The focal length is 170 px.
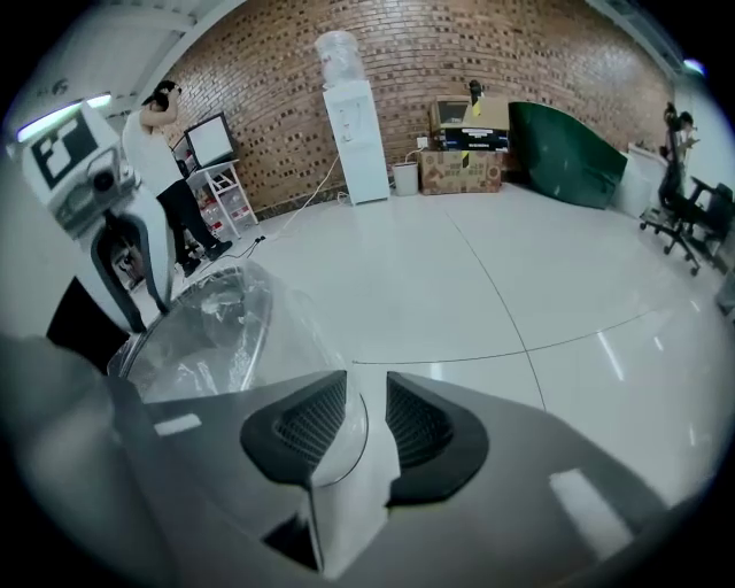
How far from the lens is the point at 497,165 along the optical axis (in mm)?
912

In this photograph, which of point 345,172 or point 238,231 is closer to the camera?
point 345,172

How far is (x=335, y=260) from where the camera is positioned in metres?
0.721

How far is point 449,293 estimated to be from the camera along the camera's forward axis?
465mm

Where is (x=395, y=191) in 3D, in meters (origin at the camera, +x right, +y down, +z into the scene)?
(0.239, -0.850, 1.396)

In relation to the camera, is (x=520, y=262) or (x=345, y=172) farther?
(x=345, y=172)

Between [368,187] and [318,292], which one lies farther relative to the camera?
[368,187]

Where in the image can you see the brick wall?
(459, 57)

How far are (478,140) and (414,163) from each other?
0.516m

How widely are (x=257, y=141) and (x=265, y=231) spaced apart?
98.1cm

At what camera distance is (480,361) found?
312 millimetres

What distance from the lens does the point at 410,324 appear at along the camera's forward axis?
0.421 metres

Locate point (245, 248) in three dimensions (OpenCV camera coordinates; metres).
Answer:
(-0.968, -0.310, 1.181)

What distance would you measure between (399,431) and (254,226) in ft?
7.197

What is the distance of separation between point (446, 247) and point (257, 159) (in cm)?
200.7

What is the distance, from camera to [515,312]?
0.366 m

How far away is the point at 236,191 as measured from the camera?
56.63 inches

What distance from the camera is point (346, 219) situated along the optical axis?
1.072m
